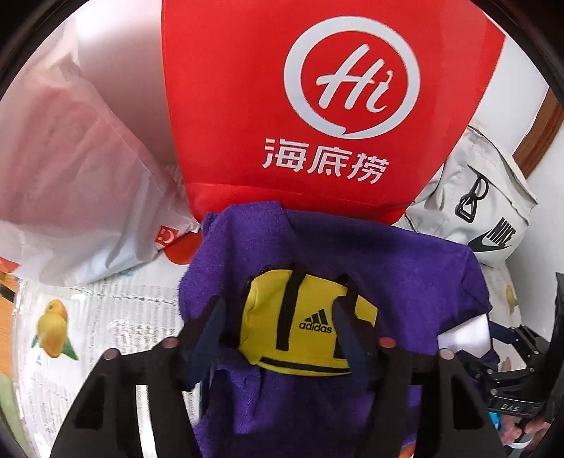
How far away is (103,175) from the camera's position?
10.2cm

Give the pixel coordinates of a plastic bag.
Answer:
(71, 159)

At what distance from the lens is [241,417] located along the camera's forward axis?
0.12 meters

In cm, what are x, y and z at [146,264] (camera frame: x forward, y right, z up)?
(17.7, -12.4, -1.9)

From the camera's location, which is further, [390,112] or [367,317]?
[367,317]

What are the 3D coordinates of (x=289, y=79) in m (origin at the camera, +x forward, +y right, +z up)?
(0.094, 0.006, 0.091)

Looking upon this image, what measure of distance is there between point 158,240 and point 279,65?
173 mm

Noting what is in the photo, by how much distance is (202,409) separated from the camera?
10.2cm

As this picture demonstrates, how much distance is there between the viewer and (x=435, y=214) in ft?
0.72

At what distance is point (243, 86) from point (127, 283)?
7.31 inches

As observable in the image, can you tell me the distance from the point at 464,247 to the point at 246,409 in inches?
12.44

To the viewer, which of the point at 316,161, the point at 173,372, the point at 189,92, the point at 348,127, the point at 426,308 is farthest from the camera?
the point at 426,308

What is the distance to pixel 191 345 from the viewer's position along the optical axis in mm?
74

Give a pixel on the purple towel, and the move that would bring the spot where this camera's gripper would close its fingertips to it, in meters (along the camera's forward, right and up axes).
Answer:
[388,261], offset (0.083, 0.120, 0.017)

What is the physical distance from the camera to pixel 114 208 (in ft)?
0.40

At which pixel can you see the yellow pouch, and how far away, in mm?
(307, 328), 148 mm

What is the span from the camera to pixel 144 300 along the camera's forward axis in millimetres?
160

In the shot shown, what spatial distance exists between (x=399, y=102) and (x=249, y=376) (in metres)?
0.21

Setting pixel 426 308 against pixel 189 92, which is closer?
pixel 189 92

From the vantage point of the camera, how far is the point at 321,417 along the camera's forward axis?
0.417 feet
